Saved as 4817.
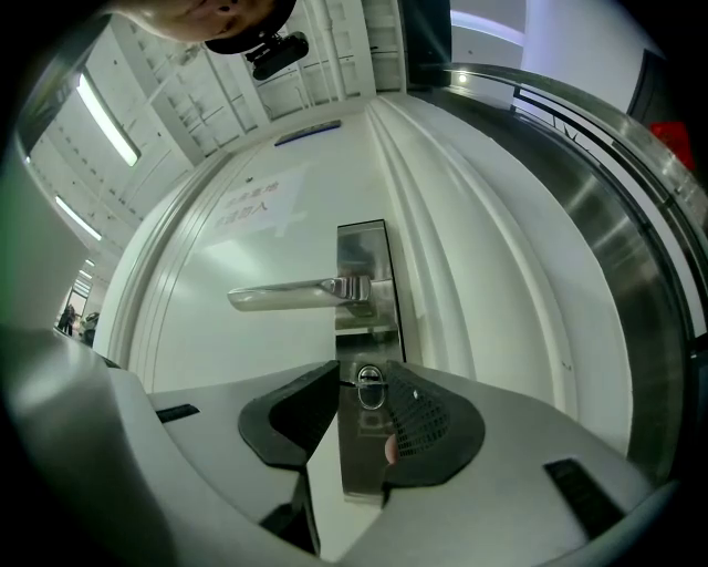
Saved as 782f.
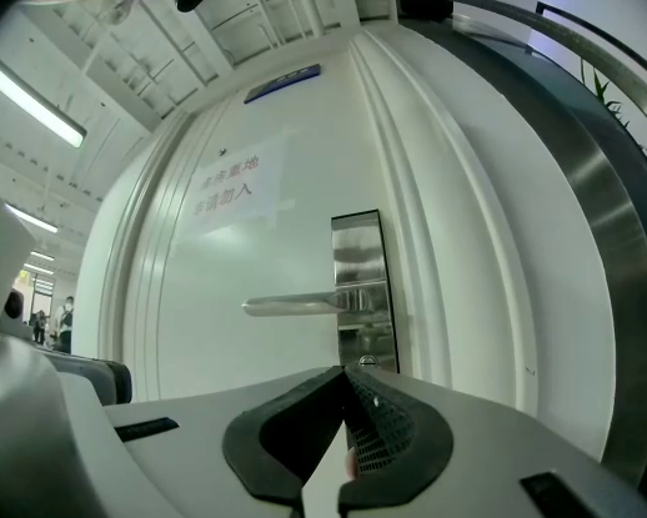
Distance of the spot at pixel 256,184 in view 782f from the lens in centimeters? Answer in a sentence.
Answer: From where the picture was taken, the spot at pixel 256,184 in view 782f is about 36.5cm away.
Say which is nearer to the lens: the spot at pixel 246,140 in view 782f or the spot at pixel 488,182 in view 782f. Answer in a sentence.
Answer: Of the spot at pixel 246,140 in view 782f and the spot at pixel 488,182 in view 782f, the shallower in depth is the spot at pixel 488,182 in view 782f.
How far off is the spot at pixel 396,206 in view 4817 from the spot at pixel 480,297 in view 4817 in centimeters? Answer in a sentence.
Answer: A straight line from the spot at pixel 480,297 in view 4817 to the spot at pixel 396,206 in view 4817 would be 15.7cm long.
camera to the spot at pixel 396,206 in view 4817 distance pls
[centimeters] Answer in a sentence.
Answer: Looking through the camera, the spot at pixel 396,206 in view 4817 is about 21.3cm away.
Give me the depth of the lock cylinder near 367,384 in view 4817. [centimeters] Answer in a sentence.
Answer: The scene depth at the lock cylinder near 367,384 in view 4817 is 13.1cm.
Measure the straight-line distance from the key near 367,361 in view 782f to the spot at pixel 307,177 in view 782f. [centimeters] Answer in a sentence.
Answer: Measured in 3D, the distance from the key near 367,361 in view 782f to the spot at pixel 307,177 in view 782f is 30.0cm.
